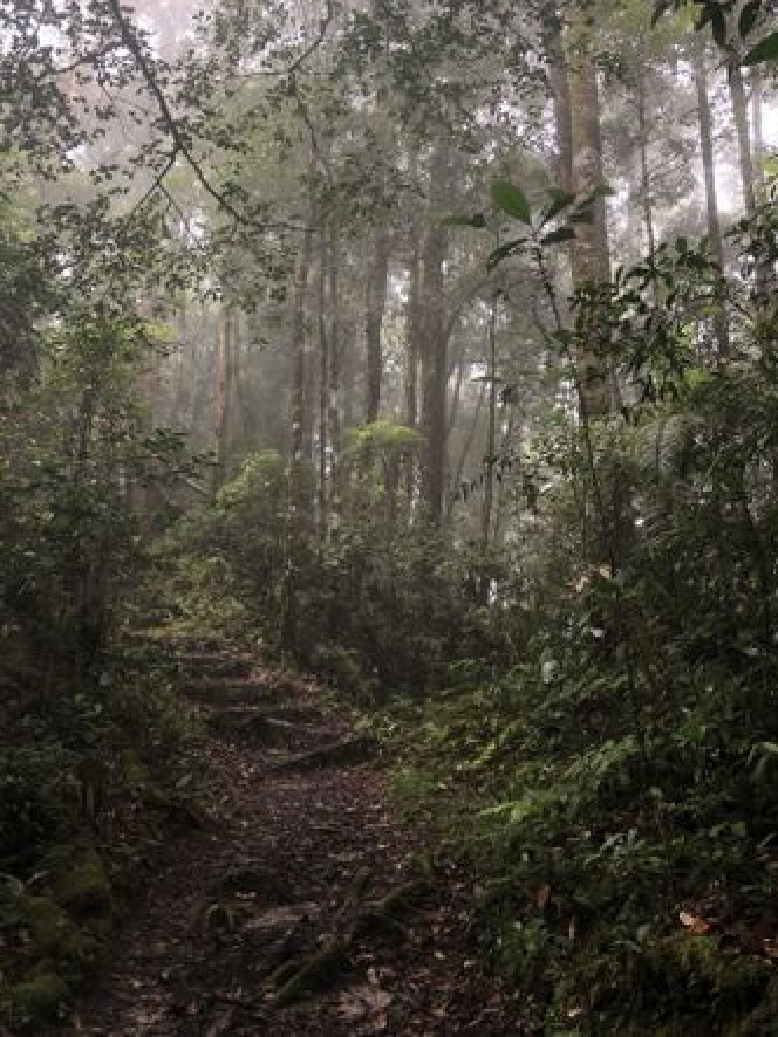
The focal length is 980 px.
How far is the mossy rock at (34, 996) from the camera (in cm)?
416.0
